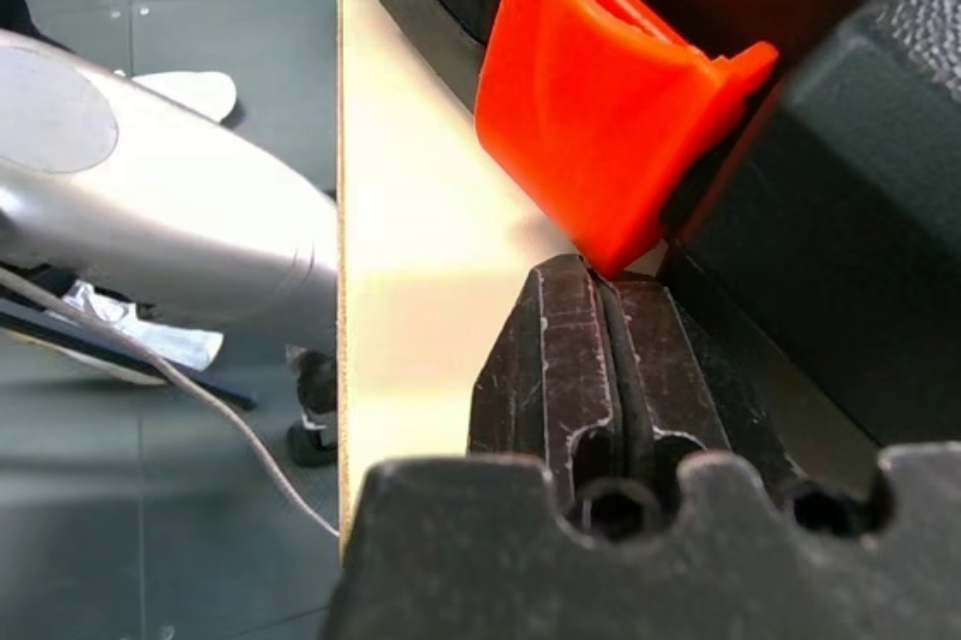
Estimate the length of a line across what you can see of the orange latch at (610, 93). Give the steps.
Physical size ≈ 3.0 cm
Edge pixels: (501, 1), (692, 163)
Size in the image = sqrt((692 - 501)^2 + (163 - 1)^2) = 250 px
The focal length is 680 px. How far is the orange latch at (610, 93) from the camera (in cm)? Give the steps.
Depth = focal length * physical size / size in the image = 680 * 3.0 / 250 = 8.2 cm
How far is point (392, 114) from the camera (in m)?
0.12
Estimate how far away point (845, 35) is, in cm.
6.1
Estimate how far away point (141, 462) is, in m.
0.84
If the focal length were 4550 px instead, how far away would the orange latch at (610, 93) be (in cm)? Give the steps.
Depth = focal length * physical size / size in the image = 4550 * 3.0 / 250 = 54.6 cm
